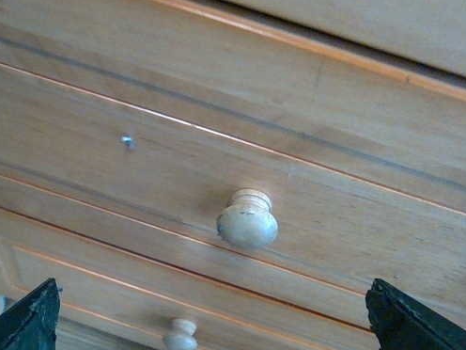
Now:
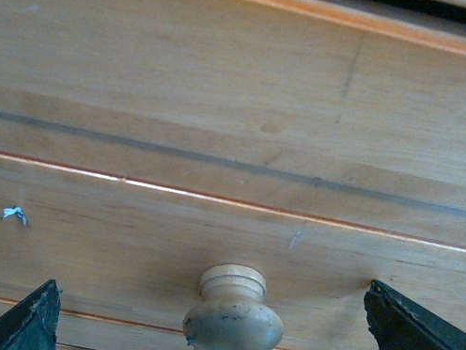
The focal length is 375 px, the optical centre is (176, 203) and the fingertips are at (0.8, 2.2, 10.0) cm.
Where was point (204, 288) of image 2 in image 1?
[232, 202]
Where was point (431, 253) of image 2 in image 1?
[374, 191]
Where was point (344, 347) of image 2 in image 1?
[324, 269]
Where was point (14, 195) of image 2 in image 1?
[129, 129]
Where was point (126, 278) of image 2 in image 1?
[183, 195]
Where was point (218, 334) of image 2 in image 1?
[237, 223]
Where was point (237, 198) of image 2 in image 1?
[257, 143]
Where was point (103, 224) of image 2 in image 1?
[176, 153]
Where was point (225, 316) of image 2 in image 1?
[242, 212]
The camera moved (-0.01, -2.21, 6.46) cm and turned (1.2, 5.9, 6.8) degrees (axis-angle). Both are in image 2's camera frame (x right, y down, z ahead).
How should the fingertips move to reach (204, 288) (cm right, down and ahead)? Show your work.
Same point in image 1: (232, 202)
Lens distortion: small
With the camera's turn undone = (232, 202) rotated by (-1.2, -5.9, -6.8) degrees = (193, 206)
Parallax in y = 206 - 288 = -82 px
Pixels from centre = 206 - 203 = 3 px
Depth = (focal length * move down - pixels from centre * move ahead) / parallax = (375 * (-2.21) - 3 * 6.46) / (-82) = (-828.75 - 19.38) / (-82) = -848.13 / (-82) = 10.3 cm
Right of the camera = (x - centre x) * depth / focal length = (204 - 176) * 10.3 / 375 = 0.8 cm
Down from the camera = (y - centre y) * depth / focal length = (288 - 203) * 10.3 / 375 = 2.3 cm
From the fingertips = (right, down, depth) - fingertips = (0.8, 2.3, 10.3) - (0.8, 2.2, 10.0) = (0.0, 0.1, 0.3) cm
Between the fingers? yes
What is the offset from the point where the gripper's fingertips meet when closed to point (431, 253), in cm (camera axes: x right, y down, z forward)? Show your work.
Same point in image 1: (374, 191)
Lens distortion: small
With the camera's turn undone = (374, 191) rotated by (-1.2, -5.9, -6.8) degrees = (325, 179)
Parallax in x = 325 - 431 = -106 px
Pixels from centre = 325 - 176 = 149 px
Depth = (focal length * move right - pixels from centre * move ahead) / parallax = (375 * (-0.01) - 149 * 6.46) / (-106) = (-3.75 - 962.54) / (-106) = -966.29 / (-106) = 9.1 cm
Right of the camera = (x - centre x) * depth / focal length = (431 - 176) * 9.1 / 375 = 6.2 cm
Down from the camera = (y - centre y) * depth / focal length = (253 - 203) * 9.1 / 375 = 1.2 cm
From the fingertips = (right, down, depth) - fingertips = (6.2, 1.2, 9.1) - (0.8, 2.2, 10.0) = (5.4, -1.0, -0.9) cm
Between the fingers? no
